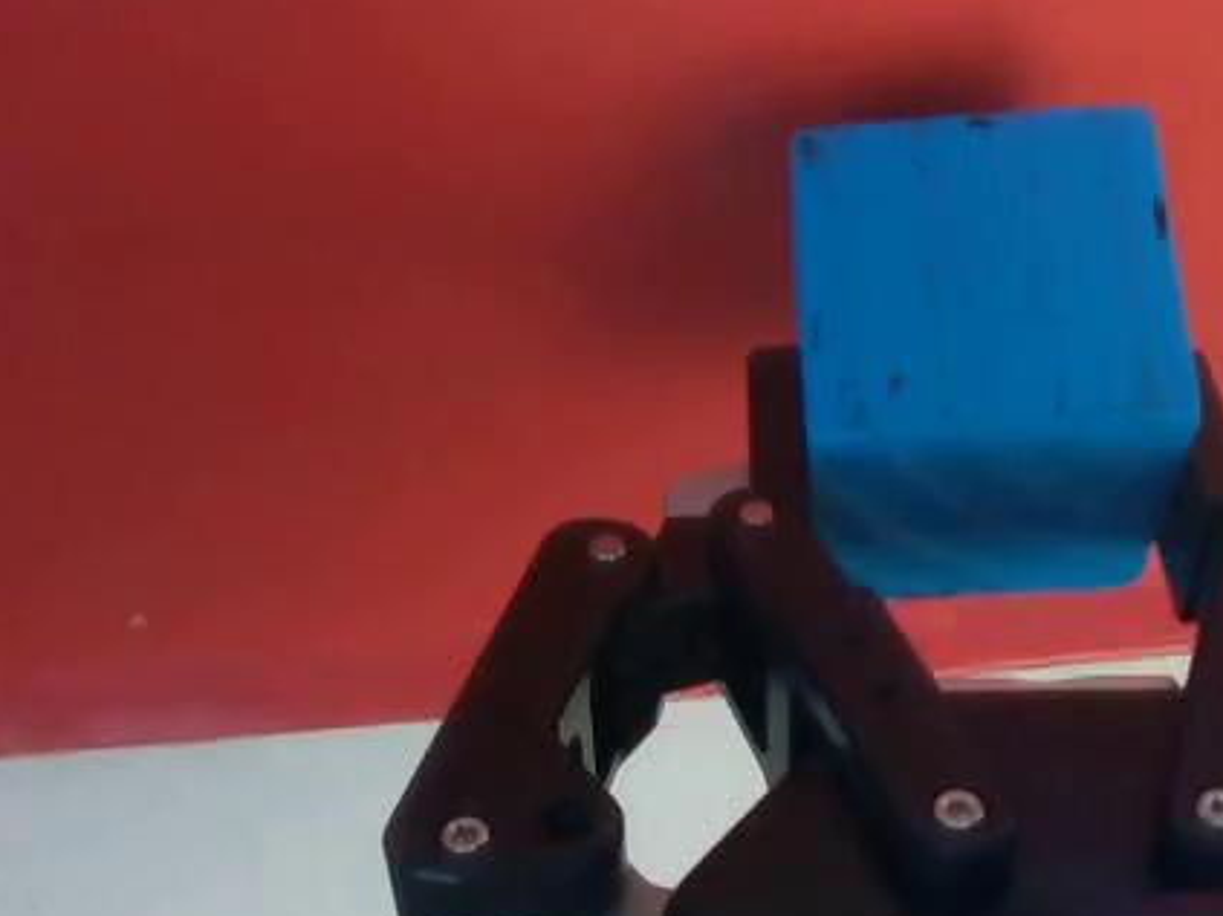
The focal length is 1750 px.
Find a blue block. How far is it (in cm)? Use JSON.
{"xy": [998, 359], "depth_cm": 20.9}
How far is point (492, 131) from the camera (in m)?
0.26
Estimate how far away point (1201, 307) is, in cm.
30.9
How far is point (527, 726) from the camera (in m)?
0.17
